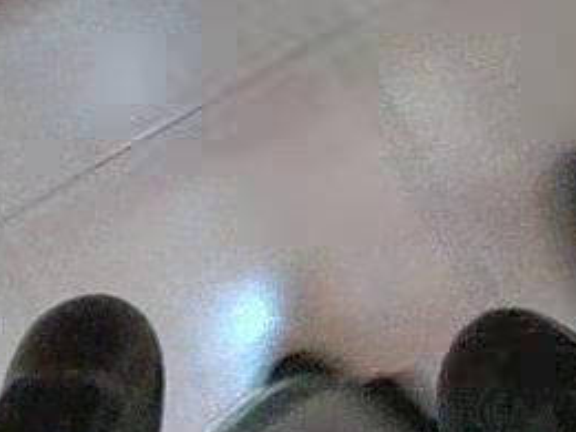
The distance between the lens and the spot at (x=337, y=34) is 65.3 centimetres.
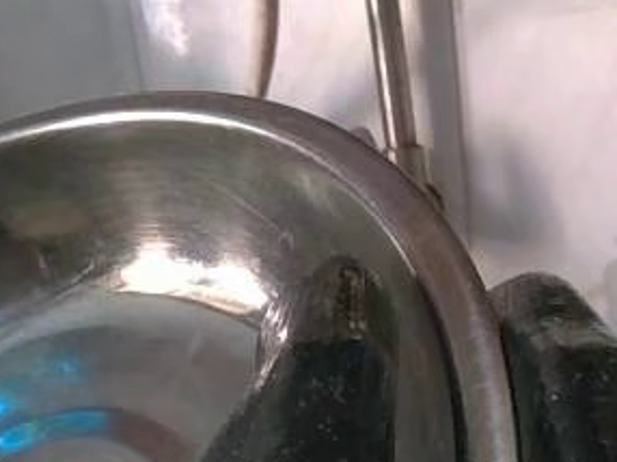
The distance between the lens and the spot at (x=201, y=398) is 15.3 centimetres.
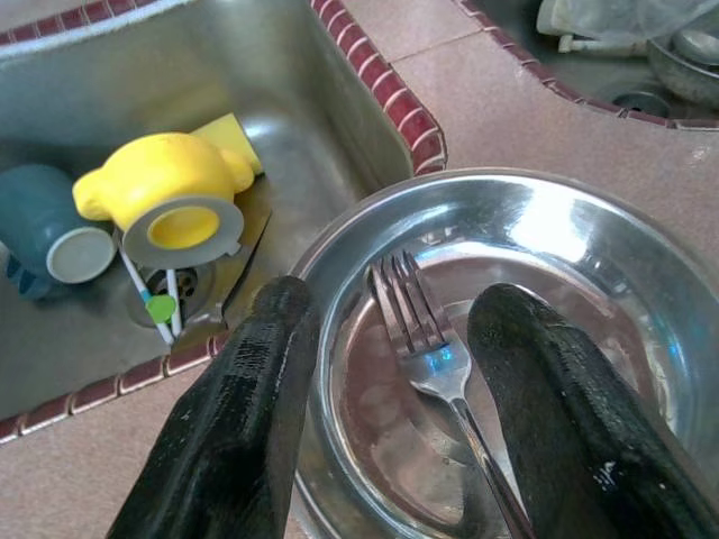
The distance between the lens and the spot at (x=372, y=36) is 27.7 centimetres.
